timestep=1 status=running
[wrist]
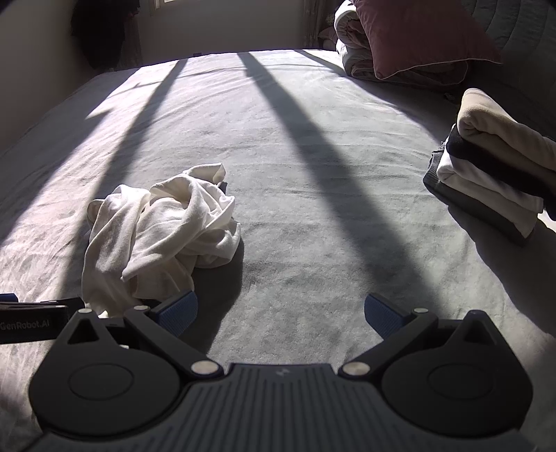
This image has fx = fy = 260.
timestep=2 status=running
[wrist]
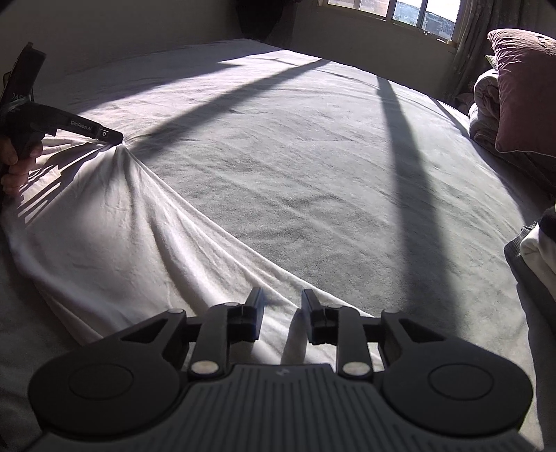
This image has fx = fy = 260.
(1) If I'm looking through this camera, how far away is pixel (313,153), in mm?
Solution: 332 mm
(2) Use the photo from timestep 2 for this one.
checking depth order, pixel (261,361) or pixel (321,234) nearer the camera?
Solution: pixel (261,361)
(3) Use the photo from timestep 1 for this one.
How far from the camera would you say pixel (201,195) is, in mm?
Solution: 243 mm
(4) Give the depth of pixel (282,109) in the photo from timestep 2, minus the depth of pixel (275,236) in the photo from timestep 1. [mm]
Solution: 165 mm
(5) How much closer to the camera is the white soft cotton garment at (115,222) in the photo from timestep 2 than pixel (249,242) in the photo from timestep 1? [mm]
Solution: 80 mm
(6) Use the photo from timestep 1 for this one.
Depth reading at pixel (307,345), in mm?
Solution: 194 mm
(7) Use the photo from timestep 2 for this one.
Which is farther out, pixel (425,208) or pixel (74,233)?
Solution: pixel (425,208)
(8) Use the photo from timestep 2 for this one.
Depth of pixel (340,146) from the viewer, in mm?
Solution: 361 mm
